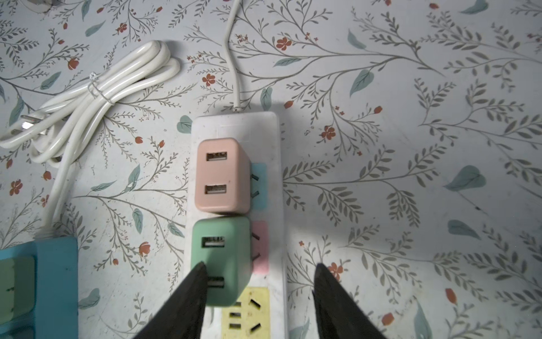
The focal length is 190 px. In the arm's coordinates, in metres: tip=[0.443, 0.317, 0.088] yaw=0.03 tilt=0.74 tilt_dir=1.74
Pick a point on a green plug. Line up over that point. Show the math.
Green plug: at (220, 244)
Going straight down, the gripper lands at: (266, 256)
Offset right in the image ≈ -0.021 m
Offset up in the image ≈ 0.013 m
Image right, in the arm's axes = (cos(yaw), sin(yaw)) = (cos(0.03), sin(0.03)) = (1.000, 0.030)
Image up, in the arm's axes = (-sin(yaw), cos(yaw)) = (-0.030, 1.000)
Move = offset right × image right + offset up × image up = -0.021 × (1.000, 0.030) + 0.013 × (-0.030, 1.000) = (-0.021, 0.012) m
Goal = tip + move = (0.443, 0.317) + (-0.021, 0.012) = (0.422, 0.329) m
Length of the move = √((-0.021)² + 0.012²) = 0.024 m
Lined up to begin with (within 0.02 m)? 0.024 ≥ 0.02, so no
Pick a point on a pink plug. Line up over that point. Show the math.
Pink plug: at (220, 176)
Going straight down, the gripper lands at: (266, 256)
Offset right in the image ≈ -0.022 m
Offset up in the image ≈ 0.047 m
Image right, in the arm's axes = (cos(yaw), sin(yaw)) = (cos(0.03), sin(0.03)) = (1.000, 0.030)
Image up, in the arm's axes = (-sin(yaw), cos(yaw)) = (-0.030, 1.000)
Move = offset right × image right + offset up × image up = -0.022 × (1.000, 0.030) + 0.047 × (-0.030, 1.000) = (-0.023, 0.046) m
Goal = tip + move = (0.443, 0.317) + (-0.023, 0.046) = (0.420, 0.363) m
Length of the move = √((-0.023)² + 0.046²) = 0.051 m
Lined up to begin with (within 0.02 m)? 0.051 ≥ 0.02, so no
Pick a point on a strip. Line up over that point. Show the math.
Strip: at (275, 132)
Going straight down, the gripper lands at: (266, 256)
Offset right in the image ≈ 0.009 m
Offset up in the image ≈ 0.090 m
Image right, in the arm's axes = (cos(yaw), sin(yaw)) = (cos(0.03), sin(0.03)) = (1.000, 0.030)
Image up, in the arm's axes = (-sin(yaw), cos(yaw)) = (-0.030, 1.000)
Move = offset right × image right + offset up × image up = 0.009 × (1.000, 0.030) + 0.090 × (-0.030, 1.000) = (0.006, 0.090) m
Goal = tip + move = (0.443, 0.317) + (0.006, 0.090) = (0.449, 0.407) m
Length of the move = √(0.006² + 0.090²) = 0.090 m
Lined up to begin with (within 0.02 m)? 0.090 ≥ 0.02, so no
